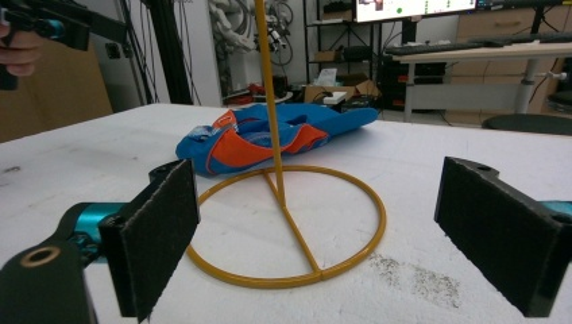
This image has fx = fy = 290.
How much farther the spot at pixel column 536, row 124 is than the spot at pixel column 468, row 205 from the camera: 91.0 cm.
The depth of the spot at pixel column 471, row 114 is 234.2 cm.
When the spot at pixel column 267, row 69 and the spot at pixel column 428, row 185 are compared by distance to the camera, the closer is the spot at pixel column 267, row 69.
From the lens, the spot at pixel column 270, row 272 is about 18.2 cm away.
Relative to the camera, the spot at pixel column 421, row 228 sits at a depth of 20.8 cm.
